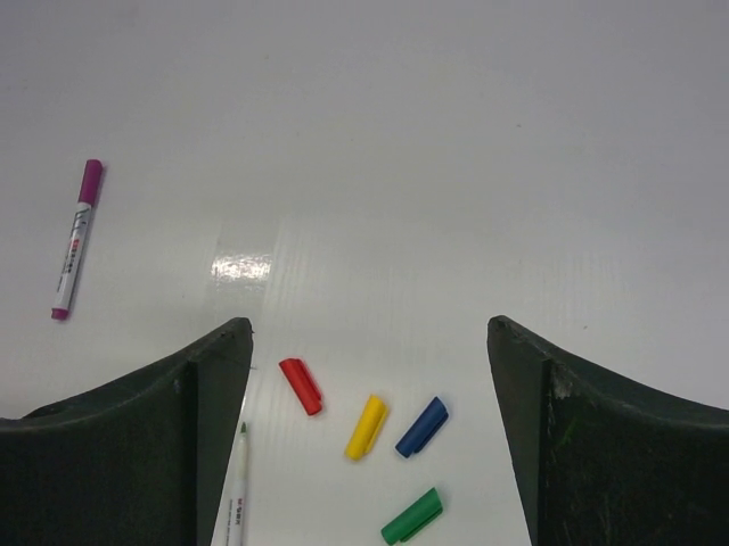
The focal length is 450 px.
Which way would you flick the red pen cap near (294,369), left or right from the camera's view, to shrink its gap to the blue cap near (431,420)?
Right.
If a robot mixed up left and right and fetched what it thought was the left one of the magenta cap near (92,173) and the blue cap near (431,420) in this image, which would it bring, the magenta cap near (92,173) or the blue cap near (431,420)?
The blue cap.
If a strip of tape covers one side edge of the picture far enough to hide the red pen cap near (294,369) but not the magenta cap near (92,173), which edge is it on: right or left?
Right.
Picture a shutter sliding up over the image from the bottom. Which gets covered first: the red pen cap near (294,369) or the magenta cap near (92,173)?
The red pen cap.
